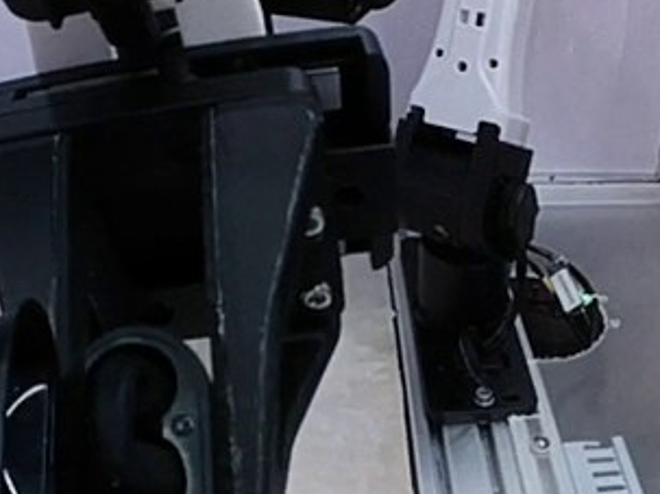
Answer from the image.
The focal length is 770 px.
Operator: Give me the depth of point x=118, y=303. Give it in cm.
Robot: Around 15.5 centimeters.
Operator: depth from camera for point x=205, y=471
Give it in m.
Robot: Somewhere near 0.103 meters.
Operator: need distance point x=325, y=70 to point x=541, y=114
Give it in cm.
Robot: It's about 56.4 centimeters.
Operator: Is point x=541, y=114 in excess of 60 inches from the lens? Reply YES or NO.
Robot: NO
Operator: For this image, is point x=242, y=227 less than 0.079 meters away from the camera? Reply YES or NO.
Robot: NO
